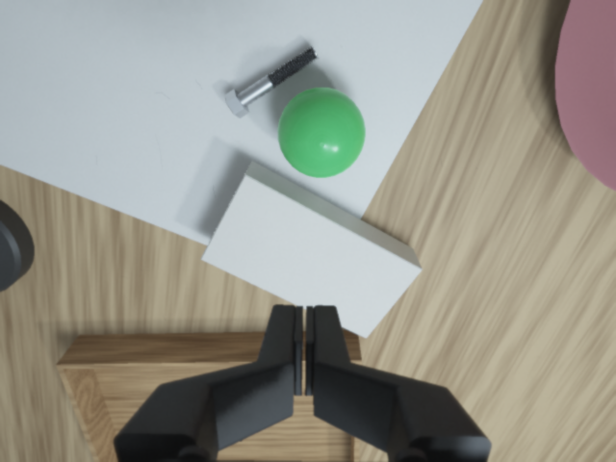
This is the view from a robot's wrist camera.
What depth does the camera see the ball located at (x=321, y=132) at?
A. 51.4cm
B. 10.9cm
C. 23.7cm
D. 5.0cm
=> C
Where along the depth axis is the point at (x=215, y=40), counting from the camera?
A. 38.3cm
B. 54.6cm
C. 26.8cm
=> C
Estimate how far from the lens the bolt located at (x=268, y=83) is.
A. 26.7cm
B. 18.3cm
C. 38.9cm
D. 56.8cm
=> A
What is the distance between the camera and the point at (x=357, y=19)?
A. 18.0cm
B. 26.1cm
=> B
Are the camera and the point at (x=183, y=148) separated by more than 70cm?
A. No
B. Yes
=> A
